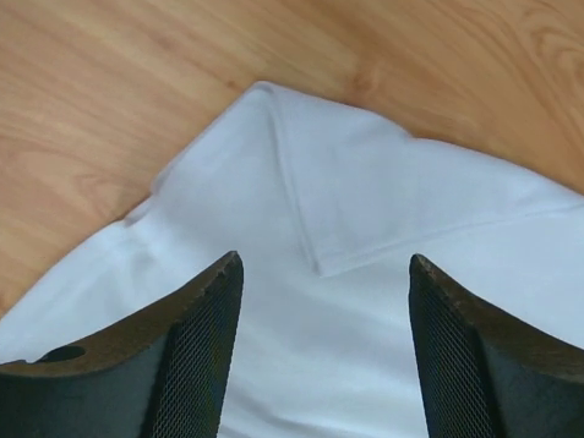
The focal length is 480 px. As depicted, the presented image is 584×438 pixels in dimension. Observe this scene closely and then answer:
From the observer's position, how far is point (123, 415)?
65 millimetres

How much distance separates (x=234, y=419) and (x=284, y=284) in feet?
0.29

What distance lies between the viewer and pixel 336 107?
25.9 cm

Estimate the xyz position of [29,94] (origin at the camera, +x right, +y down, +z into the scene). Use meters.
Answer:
(-0.126, -0.060, 0.236)

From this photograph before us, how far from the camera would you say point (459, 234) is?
29.4 cm

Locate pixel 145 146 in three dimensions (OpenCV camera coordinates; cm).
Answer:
(-7.5, -3.8, 25.1)

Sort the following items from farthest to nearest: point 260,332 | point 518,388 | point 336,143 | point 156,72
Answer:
point 260,332
point 336,143
point 156,72
point 518,388

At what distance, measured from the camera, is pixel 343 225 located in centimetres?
28.1

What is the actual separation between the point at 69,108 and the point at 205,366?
18.4cm

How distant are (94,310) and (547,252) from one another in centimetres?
28.2

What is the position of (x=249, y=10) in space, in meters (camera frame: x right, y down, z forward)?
(-0.021, -0.105, 0.238)

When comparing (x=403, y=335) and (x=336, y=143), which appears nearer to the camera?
(x=336, y=143)

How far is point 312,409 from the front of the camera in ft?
1.02

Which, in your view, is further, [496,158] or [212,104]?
[496,158]

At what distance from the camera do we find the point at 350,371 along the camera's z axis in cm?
30.7

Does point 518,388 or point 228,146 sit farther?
point 228,146

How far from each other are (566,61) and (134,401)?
11.78 inches

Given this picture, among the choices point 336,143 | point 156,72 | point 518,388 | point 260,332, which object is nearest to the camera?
point 518,388

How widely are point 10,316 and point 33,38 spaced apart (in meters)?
0.14

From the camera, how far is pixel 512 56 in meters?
0.26

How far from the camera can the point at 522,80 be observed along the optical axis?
26.9cm

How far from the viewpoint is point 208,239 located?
0.889 feet
